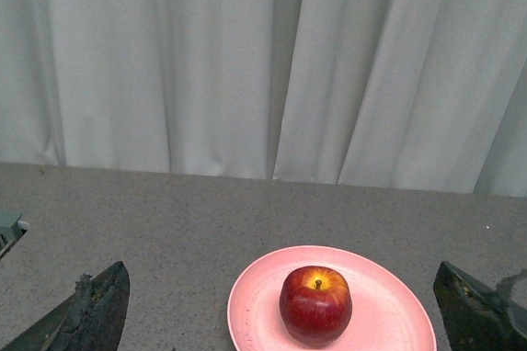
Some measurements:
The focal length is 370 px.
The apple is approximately 72 millimetres in width.
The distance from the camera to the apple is 363 millimetres.
